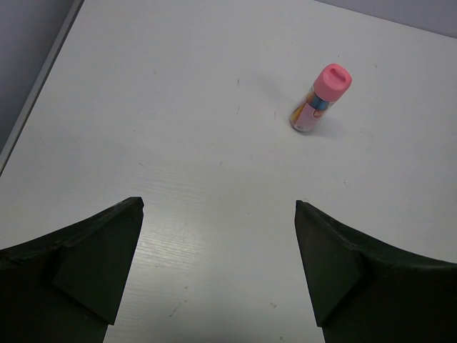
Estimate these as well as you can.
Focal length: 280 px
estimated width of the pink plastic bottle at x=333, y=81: 36 mm
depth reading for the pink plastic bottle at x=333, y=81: 366 mm
